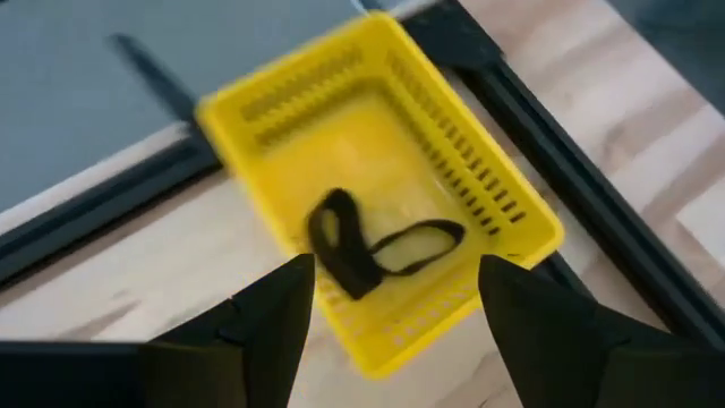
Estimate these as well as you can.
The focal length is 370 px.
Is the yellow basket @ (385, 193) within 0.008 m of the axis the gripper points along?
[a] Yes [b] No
b

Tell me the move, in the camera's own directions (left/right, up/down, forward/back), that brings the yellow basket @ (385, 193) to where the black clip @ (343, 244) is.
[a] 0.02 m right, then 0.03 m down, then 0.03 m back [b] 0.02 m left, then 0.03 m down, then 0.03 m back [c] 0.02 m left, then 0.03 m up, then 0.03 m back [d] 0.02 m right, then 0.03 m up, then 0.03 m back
b

